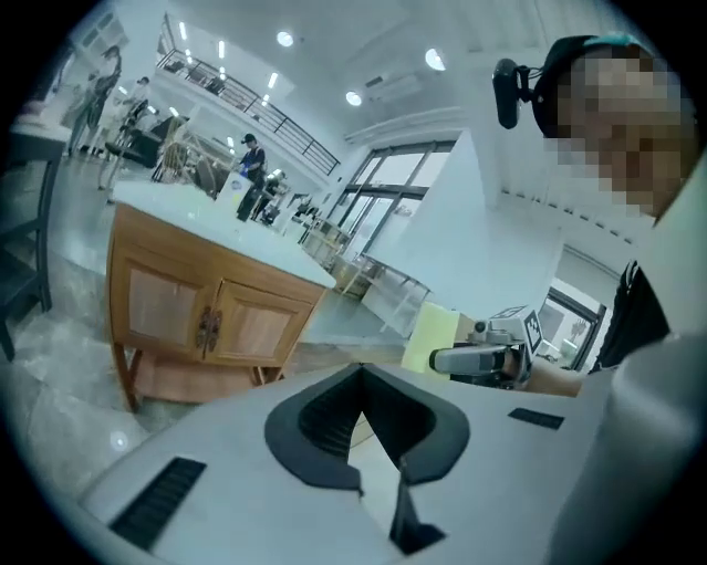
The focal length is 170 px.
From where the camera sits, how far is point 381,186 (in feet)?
13.412

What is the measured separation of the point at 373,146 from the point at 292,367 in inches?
259.37

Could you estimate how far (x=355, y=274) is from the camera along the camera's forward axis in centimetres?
256.9

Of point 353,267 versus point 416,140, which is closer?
point 353,267

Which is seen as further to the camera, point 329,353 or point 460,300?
point 460,300

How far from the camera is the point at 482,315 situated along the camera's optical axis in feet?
5.682

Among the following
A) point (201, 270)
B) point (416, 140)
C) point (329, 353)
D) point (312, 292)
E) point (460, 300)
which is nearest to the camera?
point (201, 270)

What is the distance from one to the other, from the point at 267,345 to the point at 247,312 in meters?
0.148

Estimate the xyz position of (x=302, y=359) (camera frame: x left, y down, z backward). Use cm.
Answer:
(31.7, 48.2, -96.3)

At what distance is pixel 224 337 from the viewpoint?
390 millimetres

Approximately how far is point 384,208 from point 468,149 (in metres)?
2.224

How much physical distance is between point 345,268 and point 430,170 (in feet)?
10.161

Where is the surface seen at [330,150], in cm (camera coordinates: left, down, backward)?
(84.3, -469.6, -503.2)

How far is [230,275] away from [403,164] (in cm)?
498.7

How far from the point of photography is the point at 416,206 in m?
3.225

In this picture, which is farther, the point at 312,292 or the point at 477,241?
the point at 477,241

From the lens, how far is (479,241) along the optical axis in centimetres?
196.7

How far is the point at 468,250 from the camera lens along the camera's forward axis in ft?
6.719

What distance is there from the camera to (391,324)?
227.3 centimetres

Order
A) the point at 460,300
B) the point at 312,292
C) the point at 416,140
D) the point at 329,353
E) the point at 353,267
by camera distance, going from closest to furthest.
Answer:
the point at 312,292 → the point at 329,353 → the point at 460,300 → the point at 353,267 → the point at 416,140

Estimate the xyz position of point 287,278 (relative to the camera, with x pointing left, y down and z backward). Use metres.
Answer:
(0.177, -0.012, -0.430)

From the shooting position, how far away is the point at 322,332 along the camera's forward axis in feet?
4.567

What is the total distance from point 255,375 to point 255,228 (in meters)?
0.674
